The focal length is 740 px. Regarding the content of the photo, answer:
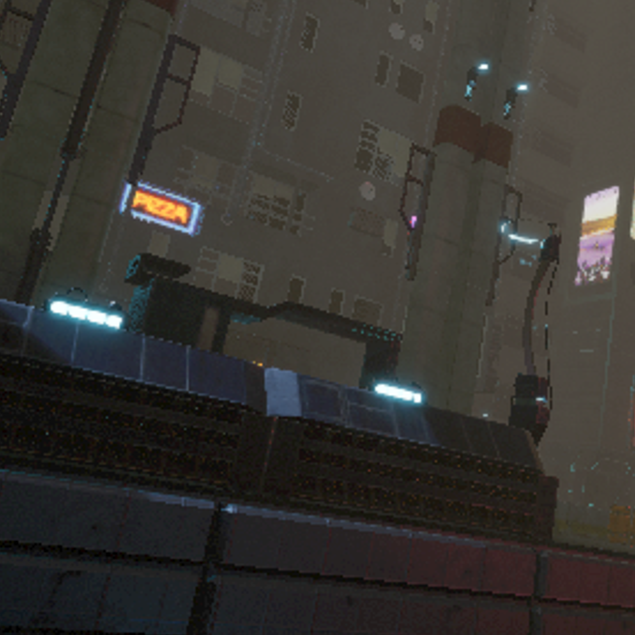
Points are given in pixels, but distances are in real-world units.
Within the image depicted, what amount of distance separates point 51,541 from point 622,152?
2844 cm

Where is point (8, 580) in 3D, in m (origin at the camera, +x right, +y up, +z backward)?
(-3.62, -3.11, -9.34)

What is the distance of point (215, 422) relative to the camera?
36.7ft

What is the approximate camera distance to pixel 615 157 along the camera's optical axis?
3079 cm

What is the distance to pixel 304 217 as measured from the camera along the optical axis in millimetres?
25107

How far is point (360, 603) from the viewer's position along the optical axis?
37.1 ft

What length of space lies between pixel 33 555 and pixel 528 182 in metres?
27.1

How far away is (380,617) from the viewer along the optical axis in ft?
37.5

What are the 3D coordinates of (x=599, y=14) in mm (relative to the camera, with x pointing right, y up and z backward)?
(13895, 14860, -34220)

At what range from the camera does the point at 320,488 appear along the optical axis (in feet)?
38.9

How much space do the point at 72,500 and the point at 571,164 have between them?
29441mm

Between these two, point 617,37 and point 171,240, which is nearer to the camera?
point 171,240

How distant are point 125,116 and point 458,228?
27.1ft

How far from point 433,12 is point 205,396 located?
2154 centimetres

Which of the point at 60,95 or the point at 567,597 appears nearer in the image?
the point at 567,597

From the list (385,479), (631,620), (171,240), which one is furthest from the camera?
(171,240)

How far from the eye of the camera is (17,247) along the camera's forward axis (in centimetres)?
1381

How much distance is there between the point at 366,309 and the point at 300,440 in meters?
13.6

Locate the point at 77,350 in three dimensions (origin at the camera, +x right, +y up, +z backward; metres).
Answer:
(-3.28, -0.43, -10.67)

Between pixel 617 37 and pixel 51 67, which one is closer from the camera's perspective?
pixel 51 67

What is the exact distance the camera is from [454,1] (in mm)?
27474

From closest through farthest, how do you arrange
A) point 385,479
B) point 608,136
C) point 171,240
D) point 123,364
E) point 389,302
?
point 123,364
point 385,479
point 171,240
point 389,302
point 608,136

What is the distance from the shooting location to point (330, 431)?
11934 millimetres
